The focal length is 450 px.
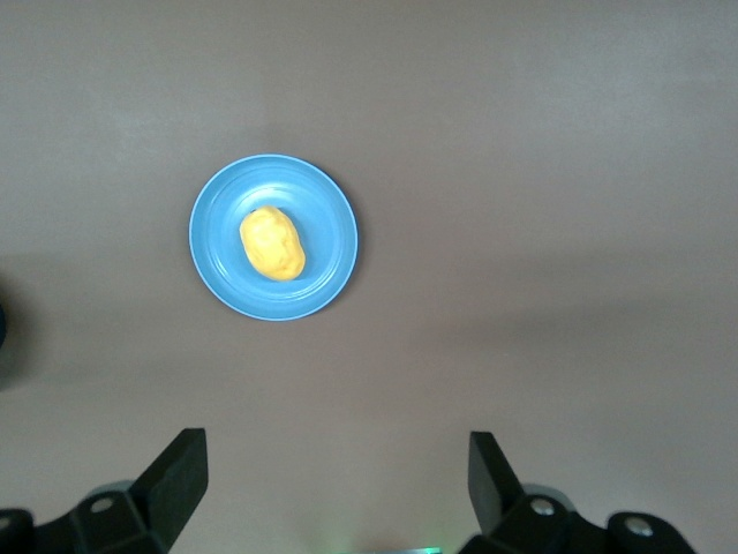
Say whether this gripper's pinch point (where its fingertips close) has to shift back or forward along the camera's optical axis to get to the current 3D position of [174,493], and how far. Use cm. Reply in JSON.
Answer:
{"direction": "back", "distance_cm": 3.9}

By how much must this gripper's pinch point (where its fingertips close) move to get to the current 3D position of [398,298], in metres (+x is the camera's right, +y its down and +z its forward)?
(0.045, -0.035, 0.411)

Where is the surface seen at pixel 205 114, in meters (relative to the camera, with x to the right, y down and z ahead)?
(-0.195, -0.192, 0.520)

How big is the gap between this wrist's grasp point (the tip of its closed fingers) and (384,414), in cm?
46.7

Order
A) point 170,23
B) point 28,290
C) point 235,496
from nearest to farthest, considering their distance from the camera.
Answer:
point 170,23 < point 28,290 < point 235,496

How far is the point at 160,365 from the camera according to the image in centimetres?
59.0

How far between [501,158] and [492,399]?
1.047ft

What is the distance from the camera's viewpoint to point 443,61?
1.679 feet

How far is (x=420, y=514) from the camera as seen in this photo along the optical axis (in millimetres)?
650

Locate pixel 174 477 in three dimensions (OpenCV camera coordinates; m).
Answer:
(-0.056, 0.056, 0.125)

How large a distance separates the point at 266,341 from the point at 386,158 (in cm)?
27.8

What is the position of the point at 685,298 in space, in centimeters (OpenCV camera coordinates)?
(41.2, 2.6, 58.1)

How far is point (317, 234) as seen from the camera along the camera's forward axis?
21.38 inches

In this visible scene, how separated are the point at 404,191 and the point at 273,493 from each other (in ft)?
1.517

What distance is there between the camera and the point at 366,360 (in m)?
0.593

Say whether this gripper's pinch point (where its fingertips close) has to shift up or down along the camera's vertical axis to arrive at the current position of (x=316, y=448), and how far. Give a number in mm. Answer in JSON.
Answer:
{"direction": "down", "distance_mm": 177}

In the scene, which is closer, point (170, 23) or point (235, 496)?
point (170, 23)

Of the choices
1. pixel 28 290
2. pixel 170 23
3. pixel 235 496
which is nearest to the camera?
pixel 170 23

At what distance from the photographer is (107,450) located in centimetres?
61.8

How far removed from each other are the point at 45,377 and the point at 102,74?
39.8cm

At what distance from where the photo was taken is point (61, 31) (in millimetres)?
498

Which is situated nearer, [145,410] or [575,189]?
[575,189]

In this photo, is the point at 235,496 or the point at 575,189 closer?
the point at 575,189

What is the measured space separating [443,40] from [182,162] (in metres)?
0.336

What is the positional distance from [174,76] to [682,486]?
878 millimetres

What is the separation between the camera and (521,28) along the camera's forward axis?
1.658 feet

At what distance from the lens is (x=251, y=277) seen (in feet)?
1.812
